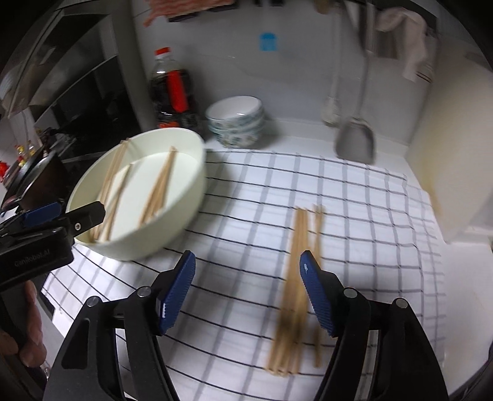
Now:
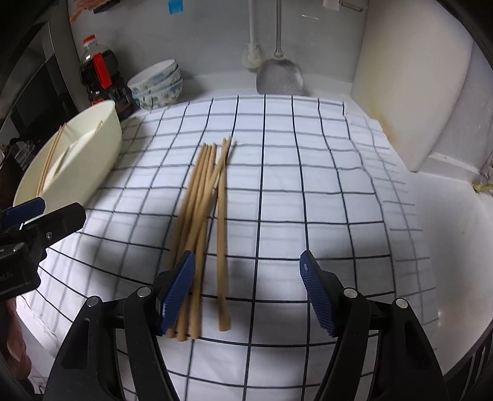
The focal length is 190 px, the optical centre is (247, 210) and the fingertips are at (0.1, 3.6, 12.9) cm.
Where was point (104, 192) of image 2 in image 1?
[192, 236]
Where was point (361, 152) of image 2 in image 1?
[414, 227]
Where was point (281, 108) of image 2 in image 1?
[358, 177]
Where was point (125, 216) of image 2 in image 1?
[226, 270]
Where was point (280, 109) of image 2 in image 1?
[357, 178]
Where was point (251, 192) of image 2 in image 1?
[339, 263]
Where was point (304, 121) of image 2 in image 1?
[375, 193]
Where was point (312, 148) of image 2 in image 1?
[380, 223]
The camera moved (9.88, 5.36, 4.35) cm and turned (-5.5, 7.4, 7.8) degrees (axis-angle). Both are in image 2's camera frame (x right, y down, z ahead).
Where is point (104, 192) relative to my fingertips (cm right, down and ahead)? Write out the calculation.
Match in image 1: (192, 236)
Lens distortion: too large to triangulate
Depth by eye: about 22.3 cm
Right of the camera: about -21.3 cm
Down from the camera: about -2.6 cm
From the fingertips = (right, down, depth) - fingertips = (-21.3, -2.6, 22.3) - (0.1, 3.6, 12.9) = (-21.4, -6.2, 9.4) cm
Between the fingers? no
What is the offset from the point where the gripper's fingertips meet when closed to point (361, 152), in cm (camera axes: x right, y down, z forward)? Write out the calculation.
Match in image 1: (414, 227)
Lens distortion: too large to triangulate
Depth by eye: about 24.0 cm
Right of the camera: about 17.2 cm
Down from the camera: about -8.7 cm
From the fingertips = (right, down, depth) - fingertips = (17.2, -8.7, 24.0) - (0.1, 3.6, 12.9) = (17.1, -12.3, 11.1) cm
Between the fingers? no
